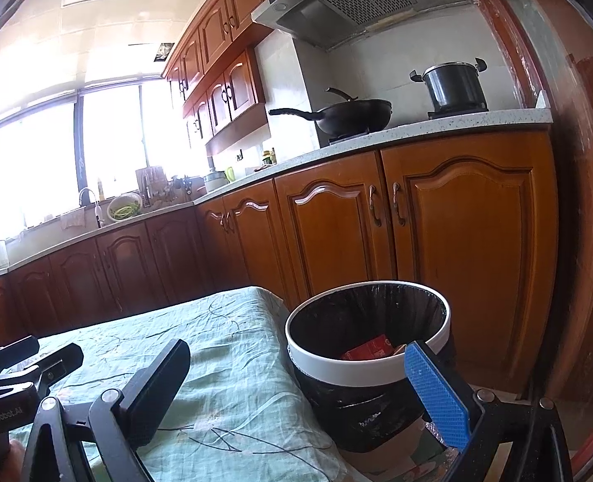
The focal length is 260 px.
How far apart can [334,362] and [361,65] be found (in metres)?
1.350

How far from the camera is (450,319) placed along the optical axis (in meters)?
0.220

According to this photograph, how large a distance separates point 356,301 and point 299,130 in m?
1.019

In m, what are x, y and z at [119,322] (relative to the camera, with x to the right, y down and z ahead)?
(-0.407, 0.176, 0.467)

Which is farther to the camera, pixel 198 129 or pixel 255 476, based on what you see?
pixel 198 129

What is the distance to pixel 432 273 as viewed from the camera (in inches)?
22.94

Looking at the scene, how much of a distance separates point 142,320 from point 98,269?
3.631 ft

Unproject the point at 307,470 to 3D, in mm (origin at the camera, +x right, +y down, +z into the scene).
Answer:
(8, 153, 122)

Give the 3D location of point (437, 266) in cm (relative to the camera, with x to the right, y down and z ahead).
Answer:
(35.0, 5.7, 56.9)

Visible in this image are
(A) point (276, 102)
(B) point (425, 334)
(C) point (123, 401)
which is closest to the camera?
(C) point (123, 401)

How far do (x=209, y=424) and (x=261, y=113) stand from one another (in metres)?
1.601

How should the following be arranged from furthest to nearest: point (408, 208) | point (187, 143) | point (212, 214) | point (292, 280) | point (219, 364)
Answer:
point (187, 143)
point (212, 214)
point (292, 280)
point (408, 208)
point (219, 364)

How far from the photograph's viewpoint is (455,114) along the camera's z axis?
1.891 ft

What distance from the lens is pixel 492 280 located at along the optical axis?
463mm

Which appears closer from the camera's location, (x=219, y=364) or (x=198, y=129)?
(x=219, y=364)

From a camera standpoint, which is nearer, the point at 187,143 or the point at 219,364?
the point at 219,364

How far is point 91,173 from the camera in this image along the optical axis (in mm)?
1616

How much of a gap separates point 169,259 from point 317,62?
4.694 ft

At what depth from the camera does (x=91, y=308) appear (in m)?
1.137

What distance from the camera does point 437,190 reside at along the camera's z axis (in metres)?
0.525

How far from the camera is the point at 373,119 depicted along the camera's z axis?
82.8 cm

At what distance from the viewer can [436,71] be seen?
1.898 ft

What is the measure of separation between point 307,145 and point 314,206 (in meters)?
0.467
